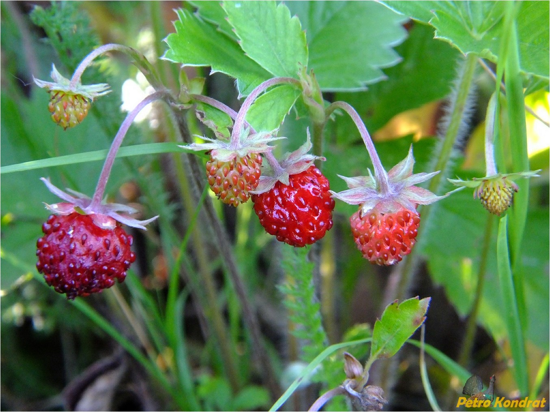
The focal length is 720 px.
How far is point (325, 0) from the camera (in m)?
0.139
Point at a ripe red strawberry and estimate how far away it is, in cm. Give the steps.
Location: (85, 243)
Edge pixels: (60, 292), (105, 204)
Apparent size = √((105 − 60)² + (292 − 204)²) = 99 px
True size ≈ 1.4 cm
Depth = focal length × true size ÷ apparent size = 720 × 1.4 ÷ 99 = 10.2 cm
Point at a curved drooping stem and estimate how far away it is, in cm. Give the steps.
Location: (118, 146)
Edge pixels: (89, 207), (155, 92)
Apparent size = √((155 − 89)² + (207 − 92)²) = 133 px
True size ≈ 1.8 cm
Depth = focal length × true size ÷ apparent size = 720 × 1.8 ÷ 133 = 9.7 cm
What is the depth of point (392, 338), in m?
0.099
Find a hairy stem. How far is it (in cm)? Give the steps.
Location: (439, 166)
Edge pixels: (393, 300), (475, 56)
Apparent size = √((475 − 393)² + (300 − 56)²) = 257 px
True size ≈ 4.3 cm
Depth = focal length × true size ÷ apparent size = 720 × 4.3 ÷ 257 = 12.0 cm
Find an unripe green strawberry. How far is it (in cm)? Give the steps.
Location: (70, 98)
Edge pixels: (34, 82), (109, 92)
Apparent size = √((109 − 34)² + (92 − 82)²) = 76 px
True size ≈ 1.0 cm
Depth = focal length × true size ÷ apparent size = 720 × 1.0 ÷ 76 = 9.5 cm
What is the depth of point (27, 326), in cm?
17.6
